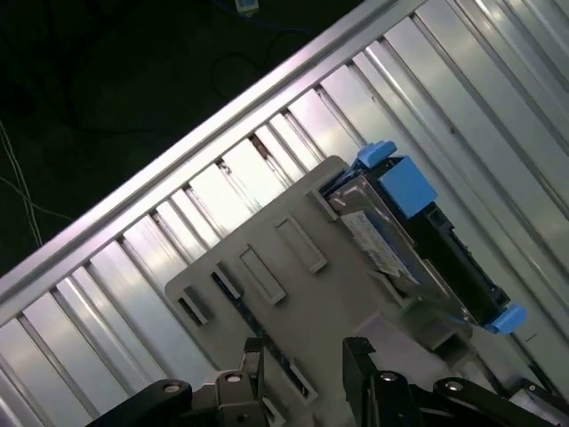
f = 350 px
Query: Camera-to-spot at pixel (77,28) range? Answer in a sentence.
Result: I'd say 45.4 inches.
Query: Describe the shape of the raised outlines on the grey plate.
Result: They are long, narrow rectangles.
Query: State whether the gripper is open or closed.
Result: Open
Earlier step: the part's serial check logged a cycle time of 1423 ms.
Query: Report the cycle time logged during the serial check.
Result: The logged cycle time was 1423 ms.
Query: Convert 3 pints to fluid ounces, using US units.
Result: 48 fluid ounces
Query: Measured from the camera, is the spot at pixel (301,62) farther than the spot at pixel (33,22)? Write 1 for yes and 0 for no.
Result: 0
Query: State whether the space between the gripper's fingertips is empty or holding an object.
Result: Empty, nothing gripped
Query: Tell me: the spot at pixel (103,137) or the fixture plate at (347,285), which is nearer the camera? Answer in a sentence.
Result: That's the fixture plate at (347,285).
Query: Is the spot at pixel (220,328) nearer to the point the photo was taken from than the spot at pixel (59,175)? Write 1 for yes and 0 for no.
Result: 1
